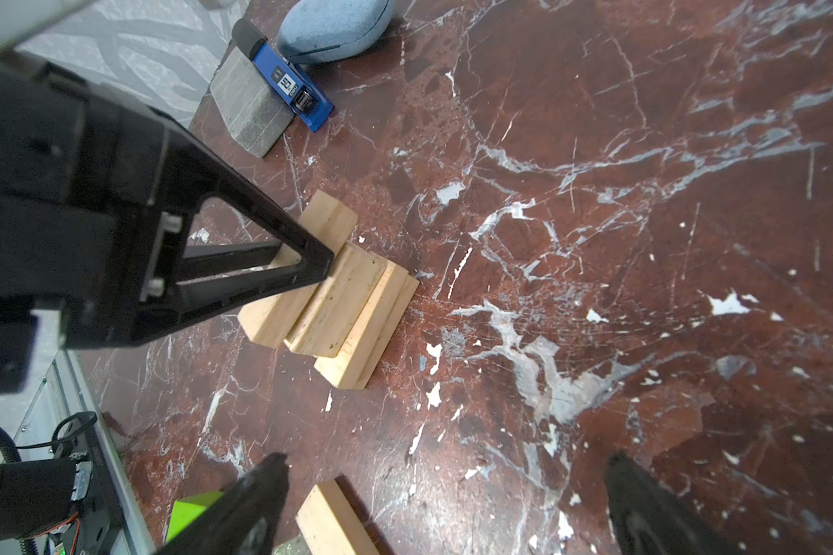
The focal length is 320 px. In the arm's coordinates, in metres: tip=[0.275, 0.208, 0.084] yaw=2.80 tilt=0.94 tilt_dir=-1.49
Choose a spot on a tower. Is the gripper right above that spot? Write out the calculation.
Tower: at (365, 339)
Where the gripper would land: (515, 447)
Gap right in the image ~ -0.079 m
Gap up in the image ~ 0.054 m
Image right, in the arm's axes = (cos(yaw), sin(yaw)) = (cos(2.80), sin(2.80)) = (-0.942, 0.335)
Image up, in the arm's axes = (-sin(yaw), cos(yaw)) = (-0.335, -0.942)
Move = gap right * image right + gap up * image up = -0.079 * (-0.942, 0.335) + 0.054 * (-0.335, -0.942) = (0.056, -0.077) m
Target = tip + move = (0.275, 0.208) + (0.056, -0.077) = (0.331, 0.131) m
Length of the move = sqrt(0.056**2 + (-0.077)**2) = 0.095 m
Lined up (within 0.02 m)? 0.095 >= 0.02, so no
